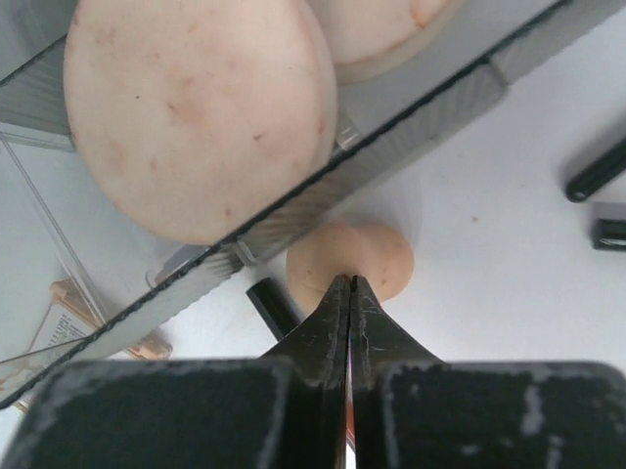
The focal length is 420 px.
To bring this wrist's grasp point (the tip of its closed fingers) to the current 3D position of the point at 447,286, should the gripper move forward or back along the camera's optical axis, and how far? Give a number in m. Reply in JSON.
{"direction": "forward", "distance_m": 0.034}

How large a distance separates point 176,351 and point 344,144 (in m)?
0.134

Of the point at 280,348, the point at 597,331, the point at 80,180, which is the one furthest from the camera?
the point at 80,180

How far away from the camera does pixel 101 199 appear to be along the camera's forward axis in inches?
9.08

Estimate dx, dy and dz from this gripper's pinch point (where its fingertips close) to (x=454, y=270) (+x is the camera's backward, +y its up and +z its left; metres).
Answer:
(-0.033, 0.002, -0.049)

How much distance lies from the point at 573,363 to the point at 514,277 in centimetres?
15.8

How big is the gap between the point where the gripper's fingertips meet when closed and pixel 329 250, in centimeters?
2.0

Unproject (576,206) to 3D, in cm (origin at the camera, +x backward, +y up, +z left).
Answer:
(-16.7, 1.2, -11.1)

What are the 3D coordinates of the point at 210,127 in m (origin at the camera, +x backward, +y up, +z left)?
(-0.126, 0.031, 0.029)

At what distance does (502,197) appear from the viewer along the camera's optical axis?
6.89 inches

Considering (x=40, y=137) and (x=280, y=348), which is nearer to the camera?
(x=280, y=348)

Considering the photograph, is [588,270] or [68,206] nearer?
[588,270]

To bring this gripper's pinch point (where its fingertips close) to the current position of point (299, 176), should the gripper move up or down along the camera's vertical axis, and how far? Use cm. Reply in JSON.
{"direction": "up", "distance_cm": 3.5}

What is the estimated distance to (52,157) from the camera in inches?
9.38

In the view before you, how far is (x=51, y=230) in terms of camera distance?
240mm

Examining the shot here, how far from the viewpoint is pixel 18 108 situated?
18.5cm

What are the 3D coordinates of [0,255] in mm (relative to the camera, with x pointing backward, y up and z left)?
(-250, -12, 172)

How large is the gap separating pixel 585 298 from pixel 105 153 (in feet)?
0.626

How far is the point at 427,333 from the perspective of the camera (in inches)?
7.31

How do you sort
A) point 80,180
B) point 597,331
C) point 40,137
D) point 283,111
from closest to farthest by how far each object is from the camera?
point 283,111 < point 597,331 < point 40,137 < point 80,180

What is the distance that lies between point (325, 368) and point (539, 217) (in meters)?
0.140

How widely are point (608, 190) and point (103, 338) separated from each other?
190 mm

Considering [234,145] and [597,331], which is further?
[597,331]

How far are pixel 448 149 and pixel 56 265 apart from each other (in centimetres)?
21.3

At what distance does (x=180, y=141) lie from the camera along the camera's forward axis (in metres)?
0.130

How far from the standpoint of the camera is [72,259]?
0.777 feet

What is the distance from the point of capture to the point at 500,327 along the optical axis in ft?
0.580
